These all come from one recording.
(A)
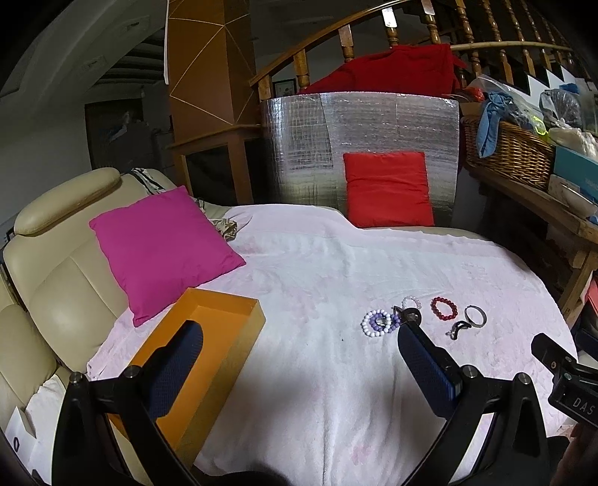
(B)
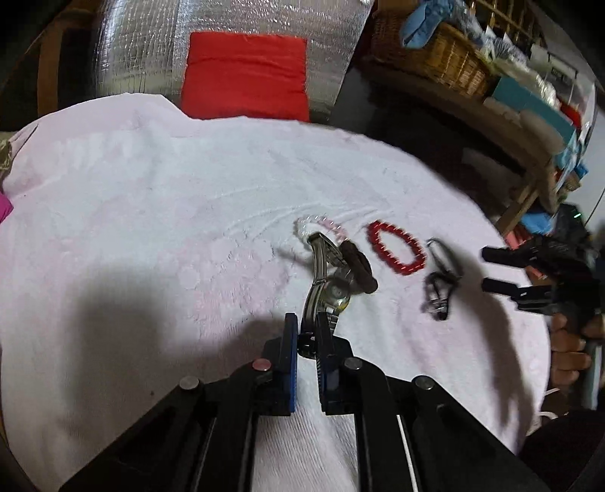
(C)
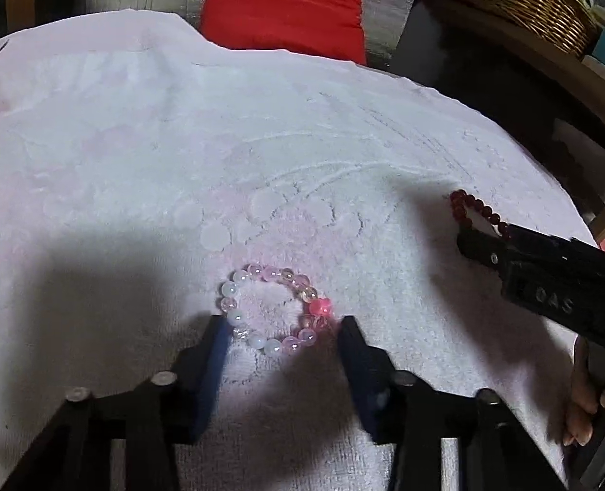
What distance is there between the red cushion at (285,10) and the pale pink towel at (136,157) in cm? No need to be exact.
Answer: roughly 58 cm
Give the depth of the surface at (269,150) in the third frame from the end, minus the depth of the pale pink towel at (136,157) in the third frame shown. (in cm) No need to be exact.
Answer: 95 cm
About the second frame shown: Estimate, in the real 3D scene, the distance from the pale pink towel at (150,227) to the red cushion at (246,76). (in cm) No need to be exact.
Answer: roughly 61 cm
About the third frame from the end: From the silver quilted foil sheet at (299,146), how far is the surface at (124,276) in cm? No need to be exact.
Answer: roughly 99 cm
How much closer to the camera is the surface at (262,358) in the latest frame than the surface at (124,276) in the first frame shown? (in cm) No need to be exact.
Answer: 37 cm
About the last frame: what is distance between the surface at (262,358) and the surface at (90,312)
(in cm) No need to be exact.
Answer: roughly 8 cm
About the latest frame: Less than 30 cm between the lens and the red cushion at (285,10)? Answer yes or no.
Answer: no
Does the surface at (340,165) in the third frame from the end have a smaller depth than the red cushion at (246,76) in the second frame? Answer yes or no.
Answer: no
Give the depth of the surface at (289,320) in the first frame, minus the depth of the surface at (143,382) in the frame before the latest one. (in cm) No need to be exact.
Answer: 38 cm
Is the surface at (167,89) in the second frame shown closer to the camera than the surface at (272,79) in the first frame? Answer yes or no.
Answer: yes
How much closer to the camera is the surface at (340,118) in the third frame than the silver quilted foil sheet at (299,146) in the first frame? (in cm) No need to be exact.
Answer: 82 cm
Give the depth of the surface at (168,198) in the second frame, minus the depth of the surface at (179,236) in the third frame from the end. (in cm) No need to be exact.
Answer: -42 cm
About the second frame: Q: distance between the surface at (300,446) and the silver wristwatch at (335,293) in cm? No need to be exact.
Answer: roughly 9 cm
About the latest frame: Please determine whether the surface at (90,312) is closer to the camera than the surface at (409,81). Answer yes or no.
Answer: yes
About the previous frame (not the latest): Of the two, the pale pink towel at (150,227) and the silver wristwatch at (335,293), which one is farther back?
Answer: the pale pink towel
